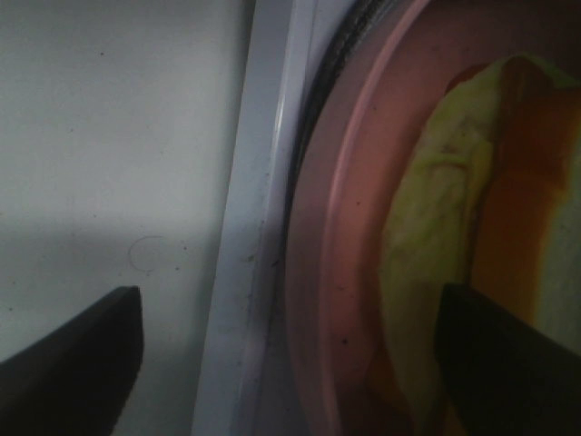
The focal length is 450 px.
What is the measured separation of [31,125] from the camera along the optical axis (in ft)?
0.50

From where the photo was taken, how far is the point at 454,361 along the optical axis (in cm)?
11.0

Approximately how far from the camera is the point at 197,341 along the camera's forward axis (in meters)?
0.19

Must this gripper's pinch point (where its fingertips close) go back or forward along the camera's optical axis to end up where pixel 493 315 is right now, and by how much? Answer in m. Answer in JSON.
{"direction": "back", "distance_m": 0.022}

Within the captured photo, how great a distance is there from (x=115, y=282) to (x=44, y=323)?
0.03 m

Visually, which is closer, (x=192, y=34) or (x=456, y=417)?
(x=456, y=417)

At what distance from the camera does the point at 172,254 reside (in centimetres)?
18.2

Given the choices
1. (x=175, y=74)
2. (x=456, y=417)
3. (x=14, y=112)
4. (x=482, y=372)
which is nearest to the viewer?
(x=482, y=372)

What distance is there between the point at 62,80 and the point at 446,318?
0.14 meters

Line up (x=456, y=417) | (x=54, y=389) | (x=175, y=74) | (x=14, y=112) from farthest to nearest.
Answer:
(x=175, y=74)
(x=14, y=112)
(x=456, y=417)
(x=54, y=389)

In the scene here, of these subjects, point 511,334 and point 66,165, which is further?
point 66,165

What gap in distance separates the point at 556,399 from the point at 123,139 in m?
0.15

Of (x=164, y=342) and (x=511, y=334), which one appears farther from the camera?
(x=164, y=342)

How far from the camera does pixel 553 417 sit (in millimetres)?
74

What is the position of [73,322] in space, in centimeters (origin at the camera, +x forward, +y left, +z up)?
(9.5, 4.5, -2.5)

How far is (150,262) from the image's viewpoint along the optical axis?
177 mm

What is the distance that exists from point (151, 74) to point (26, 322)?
0.10 metres

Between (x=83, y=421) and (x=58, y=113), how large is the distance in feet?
0.36

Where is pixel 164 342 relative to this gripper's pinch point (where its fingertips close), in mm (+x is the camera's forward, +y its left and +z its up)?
(62, 50, -26)

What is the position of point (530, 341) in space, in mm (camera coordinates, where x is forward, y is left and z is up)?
(88, -46, -27)

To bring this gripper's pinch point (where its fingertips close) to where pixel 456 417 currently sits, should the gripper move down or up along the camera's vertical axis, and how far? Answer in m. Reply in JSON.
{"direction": "down", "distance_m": 0.028}

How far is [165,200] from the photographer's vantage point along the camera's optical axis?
0.18m

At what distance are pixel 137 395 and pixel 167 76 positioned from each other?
0.407 ft

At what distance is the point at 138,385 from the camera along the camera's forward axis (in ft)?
0.58

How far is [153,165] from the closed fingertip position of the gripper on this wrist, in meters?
0.09

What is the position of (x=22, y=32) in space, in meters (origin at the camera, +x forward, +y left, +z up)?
(0.151, 0.088, 0.055)

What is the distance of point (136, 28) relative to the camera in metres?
0.17
